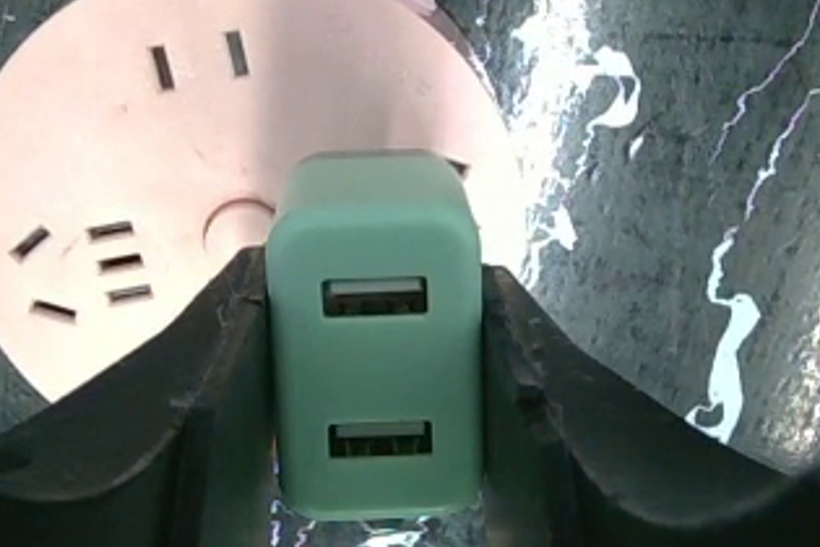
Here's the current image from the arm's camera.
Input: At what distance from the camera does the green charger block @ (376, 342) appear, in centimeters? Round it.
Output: approx. 12 cm
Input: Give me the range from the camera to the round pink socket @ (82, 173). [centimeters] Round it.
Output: approx. 17 cm
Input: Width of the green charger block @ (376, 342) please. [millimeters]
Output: approx. 26 mm
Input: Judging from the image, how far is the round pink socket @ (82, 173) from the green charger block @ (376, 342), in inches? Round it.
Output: approx. 3 in
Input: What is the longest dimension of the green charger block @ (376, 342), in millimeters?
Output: approx. 46 mm
